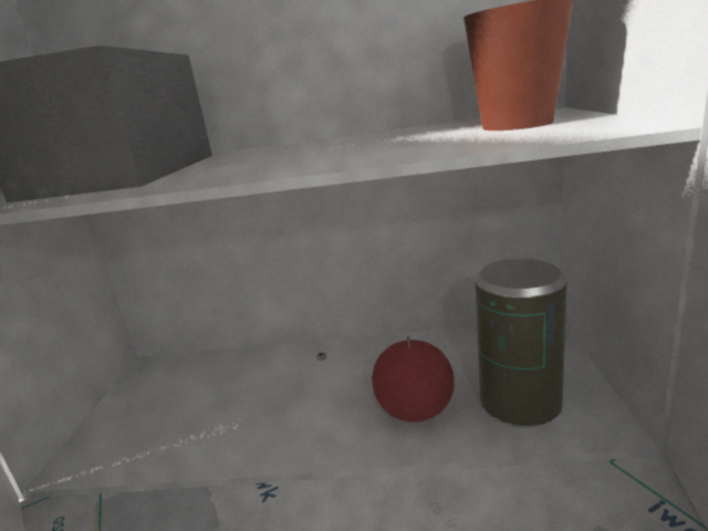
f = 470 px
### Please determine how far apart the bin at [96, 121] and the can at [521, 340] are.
Roughly 329mm

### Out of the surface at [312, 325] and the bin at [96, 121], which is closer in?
The bin at [96, 121]

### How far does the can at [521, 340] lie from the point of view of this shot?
Roughly 343mm

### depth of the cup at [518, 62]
Roughly 321mm

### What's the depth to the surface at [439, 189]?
Roughly 478mm

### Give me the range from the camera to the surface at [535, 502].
Roughly 319mm

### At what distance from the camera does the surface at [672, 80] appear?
Roughly 279mm

